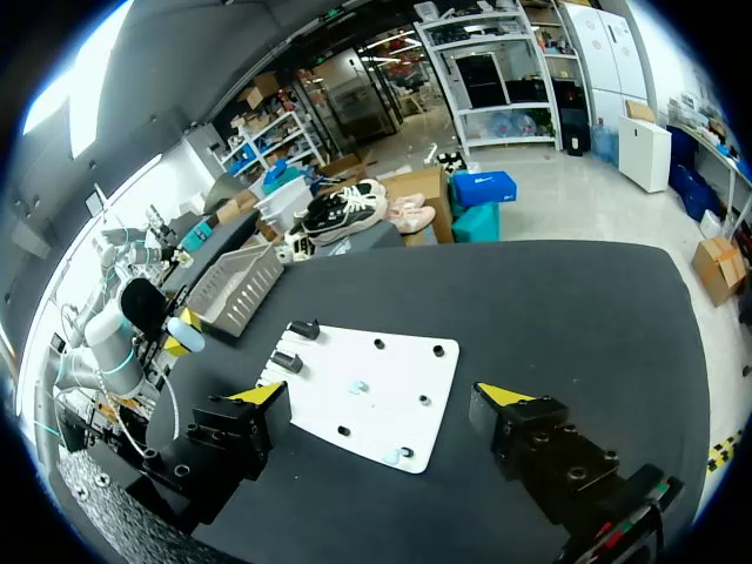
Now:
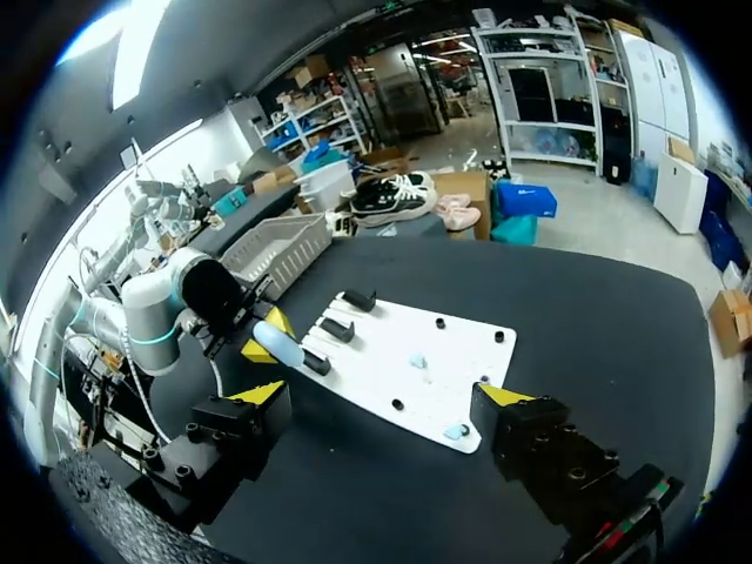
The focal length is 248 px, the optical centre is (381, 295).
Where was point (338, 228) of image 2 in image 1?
[297, 250]
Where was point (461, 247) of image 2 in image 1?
[404, 257]
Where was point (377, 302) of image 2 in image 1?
[322, 328]
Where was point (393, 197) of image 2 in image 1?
[342, 212]
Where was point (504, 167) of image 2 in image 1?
[459, 158]
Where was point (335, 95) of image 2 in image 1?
[287, 111]
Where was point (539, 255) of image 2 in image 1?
[487, 252]
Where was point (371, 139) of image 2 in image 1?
[328, 150]
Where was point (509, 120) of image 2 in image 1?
[462, 109]
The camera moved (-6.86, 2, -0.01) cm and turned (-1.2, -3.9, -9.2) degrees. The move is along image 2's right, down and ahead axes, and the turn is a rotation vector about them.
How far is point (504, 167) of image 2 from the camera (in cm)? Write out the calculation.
Same point in image 1: (459, 158)
Lens distortion: too large to triangulate
Depth ≈ 135.2 cm
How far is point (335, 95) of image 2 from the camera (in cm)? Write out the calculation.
Same point in image 1: (287, 111)
Lens distortion: too large to triangulate
Depth ≈ 255.3 cm
